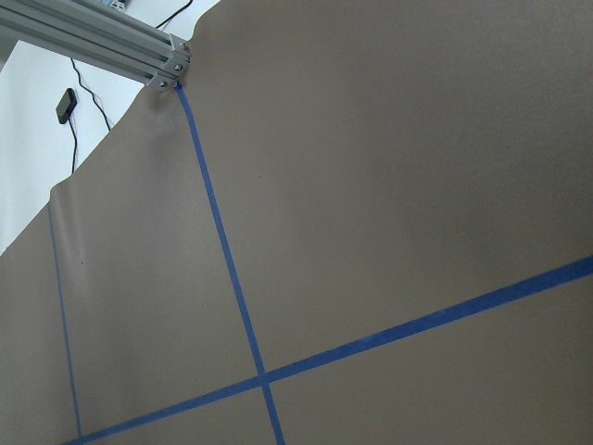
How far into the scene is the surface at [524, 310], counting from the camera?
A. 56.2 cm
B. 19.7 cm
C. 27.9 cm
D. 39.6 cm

C

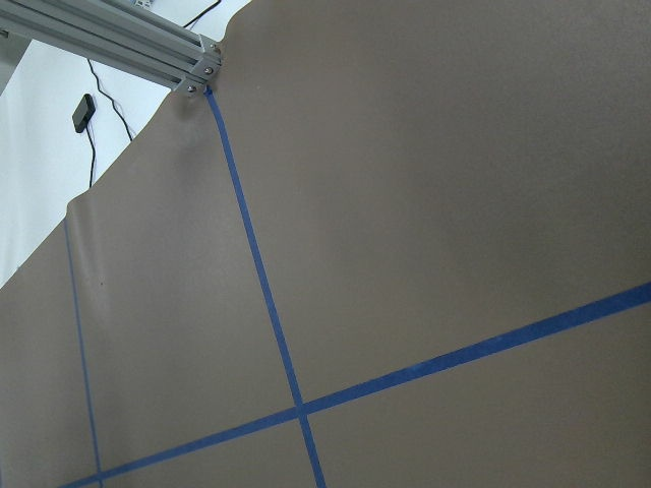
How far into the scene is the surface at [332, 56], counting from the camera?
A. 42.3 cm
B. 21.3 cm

A

